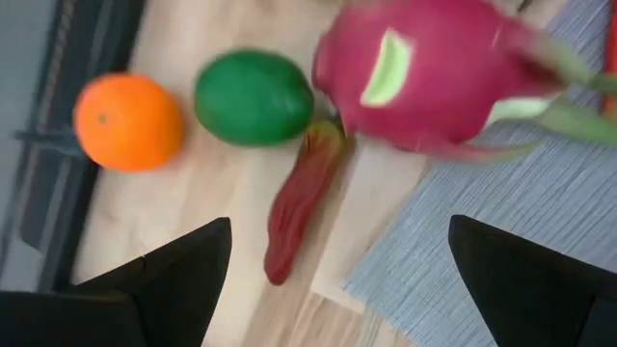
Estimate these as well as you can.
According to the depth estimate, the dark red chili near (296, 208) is 22.0cm from the camera.
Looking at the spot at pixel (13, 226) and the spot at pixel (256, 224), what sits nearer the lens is the spot at pixel (256, 224).
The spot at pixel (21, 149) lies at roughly 29.6cm from the camera.
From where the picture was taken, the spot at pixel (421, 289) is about 21.8cm away.
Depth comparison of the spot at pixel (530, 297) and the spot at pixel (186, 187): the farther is the spot at pixel (186, 187).
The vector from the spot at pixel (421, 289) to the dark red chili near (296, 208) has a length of 10.5cm.
